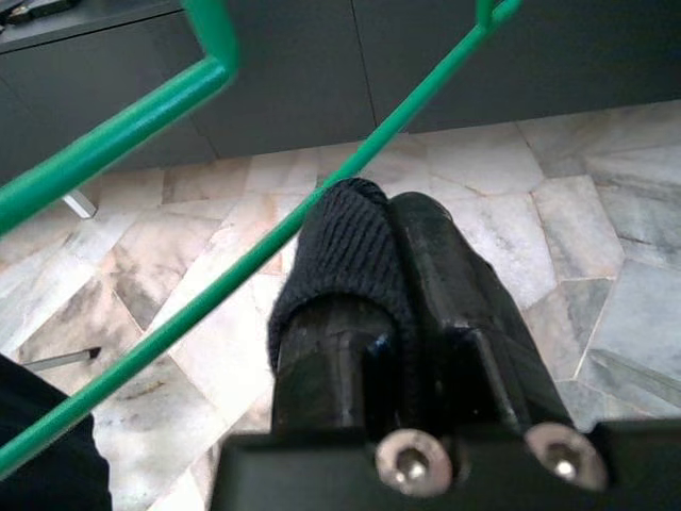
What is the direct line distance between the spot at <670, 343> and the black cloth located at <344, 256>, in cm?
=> 85
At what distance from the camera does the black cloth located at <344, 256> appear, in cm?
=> 7
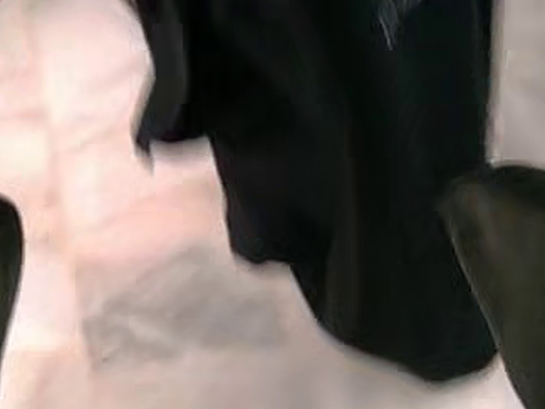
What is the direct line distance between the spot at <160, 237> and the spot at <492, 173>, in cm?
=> 80
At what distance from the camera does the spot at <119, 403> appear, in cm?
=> 78
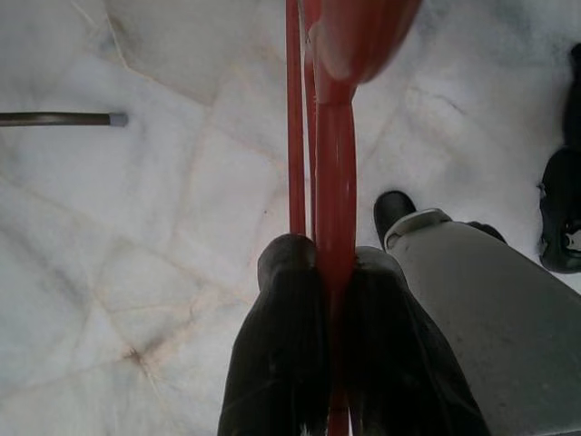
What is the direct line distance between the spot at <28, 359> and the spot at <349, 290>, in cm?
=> 95
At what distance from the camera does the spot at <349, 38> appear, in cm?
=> 7
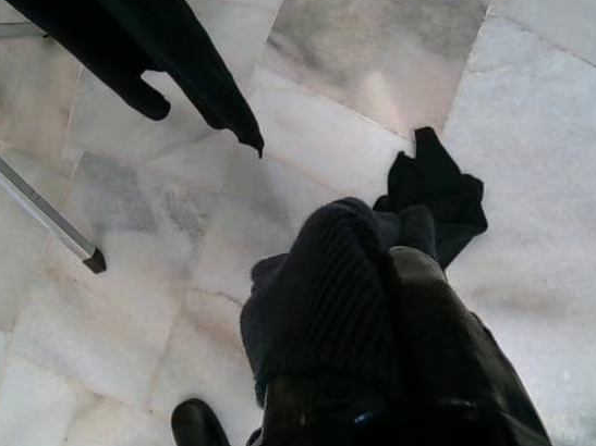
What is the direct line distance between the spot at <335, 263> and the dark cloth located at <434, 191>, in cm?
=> 60
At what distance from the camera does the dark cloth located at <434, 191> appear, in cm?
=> 63
